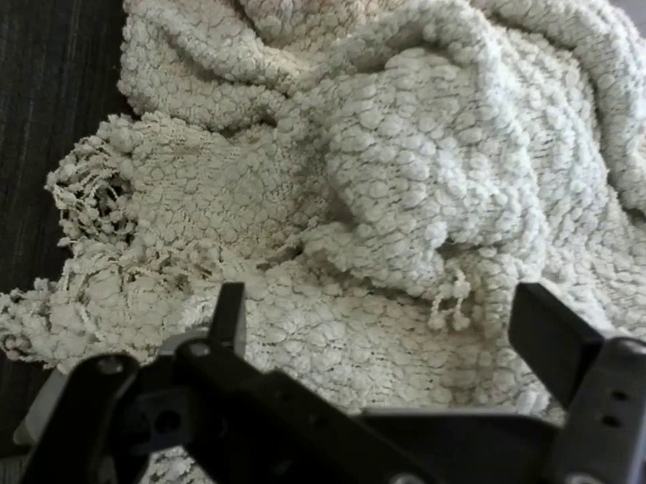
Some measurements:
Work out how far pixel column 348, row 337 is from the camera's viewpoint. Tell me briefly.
Maybe 26.0 centimeters.
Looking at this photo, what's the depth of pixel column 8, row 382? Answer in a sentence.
Pixel column 8, row 382 sits about 37.8 centimeters away.
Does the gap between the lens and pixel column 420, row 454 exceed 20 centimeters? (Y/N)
N
